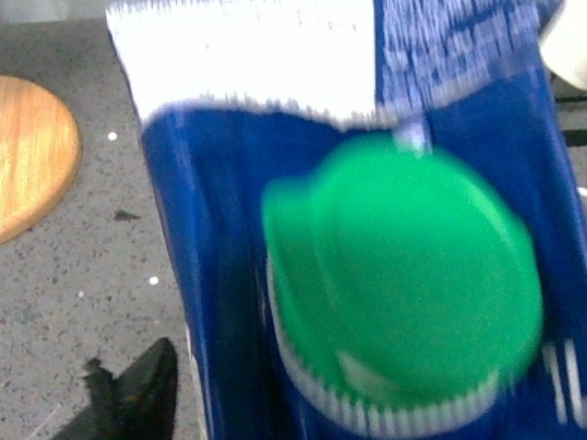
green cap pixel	(406, 277)
